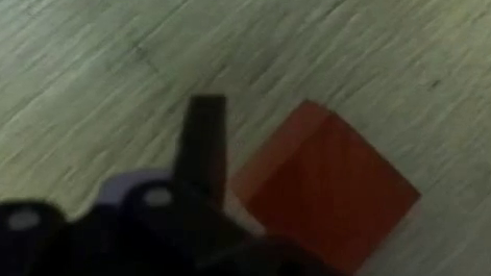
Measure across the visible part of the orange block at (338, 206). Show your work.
Actual size ≈ 4.8 cm
Edge pixels: (267, 141), (380, 244)
Apparent size = √((380 - 267)² + (244 - 141)²) = 153 px
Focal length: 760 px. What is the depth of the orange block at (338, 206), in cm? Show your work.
Depth = focal length · actual size / apparent size = 760 · 4.8 / 153 = 23.8 cm
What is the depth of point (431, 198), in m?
0.27
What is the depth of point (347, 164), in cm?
23.2
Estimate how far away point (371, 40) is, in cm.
26.6
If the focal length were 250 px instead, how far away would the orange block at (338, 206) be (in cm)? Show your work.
Depth = focal length · actual size / apparent size = 250 · 4.8 / 153 = 7.8 cm
